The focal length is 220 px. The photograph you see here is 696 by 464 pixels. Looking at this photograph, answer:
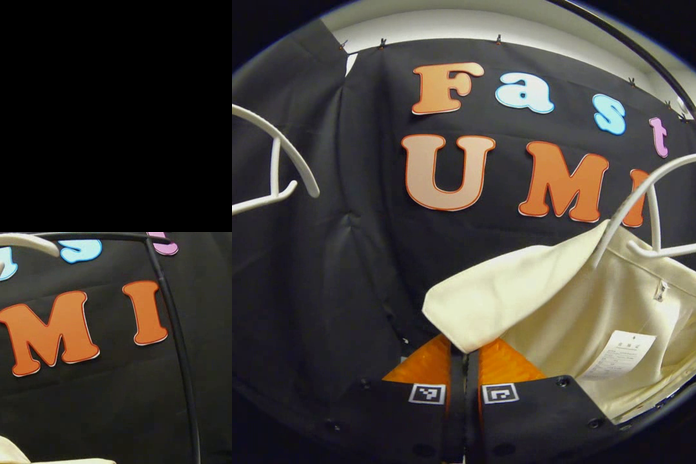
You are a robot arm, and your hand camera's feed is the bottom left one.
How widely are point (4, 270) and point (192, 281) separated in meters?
0.869

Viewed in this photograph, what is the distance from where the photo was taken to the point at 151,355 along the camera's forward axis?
892mm

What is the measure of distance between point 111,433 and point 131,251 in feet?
3.089

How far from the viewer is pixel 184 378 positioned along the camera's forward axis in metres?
0.357

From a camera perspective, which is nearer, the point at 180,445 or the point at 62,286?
the point at 62,286

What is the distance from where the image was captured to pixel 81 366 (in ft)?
2.707

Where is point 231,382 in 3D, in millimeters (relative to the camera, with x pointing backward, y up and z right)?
(-983, -192, 621)

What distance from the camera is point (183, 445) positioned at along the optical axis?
0.935m

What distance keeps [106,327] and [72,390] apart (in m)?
0.323

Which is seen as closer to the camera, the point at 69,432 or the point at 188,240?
the point at 69,432

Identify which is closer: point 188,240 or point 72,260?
point 72,260

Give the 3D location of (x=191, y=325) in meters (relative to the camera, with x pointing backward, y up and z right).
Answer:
(-0.937, 0.128, 0.358)

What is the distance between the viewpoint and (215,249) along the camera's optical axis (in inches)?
38.33

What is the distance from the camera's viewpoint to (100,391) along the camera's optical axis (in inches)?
33.18

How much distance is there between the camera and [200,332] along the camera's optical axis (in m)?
0.947

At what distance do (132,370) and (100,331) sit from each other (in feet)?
0.745

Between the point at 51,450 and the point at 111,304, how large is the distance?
2.563 ft

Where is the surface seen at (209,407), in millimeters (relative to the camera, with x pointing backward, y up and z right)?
(-963, -334, 491)

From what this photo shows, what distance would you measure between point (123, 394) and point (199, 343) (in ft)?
1.491

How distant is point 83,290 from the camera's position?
0.825 m

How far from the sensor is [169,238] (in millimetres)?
919
